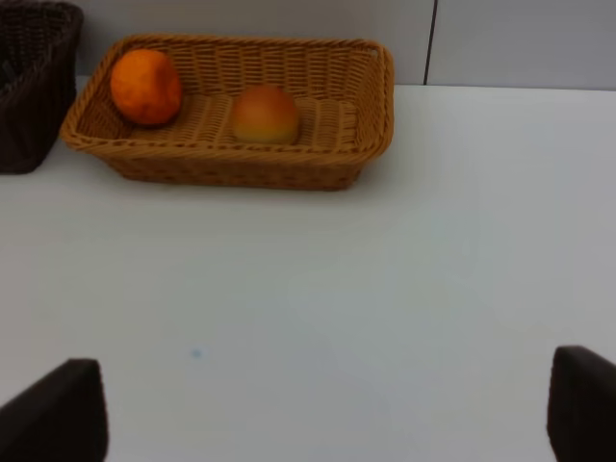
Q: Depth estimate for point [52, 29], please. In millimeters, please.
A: 622
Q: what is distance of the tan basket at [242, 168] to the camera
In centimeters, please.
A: 51.2
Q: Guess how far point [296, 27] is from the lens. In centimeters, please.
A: 61.8
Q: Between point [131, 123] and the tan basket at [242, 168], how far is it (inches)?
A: 6.6
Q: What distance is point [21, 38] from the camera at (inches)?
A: 25.2
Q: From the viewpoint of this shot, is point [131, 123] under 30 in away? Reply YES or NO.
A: YES.
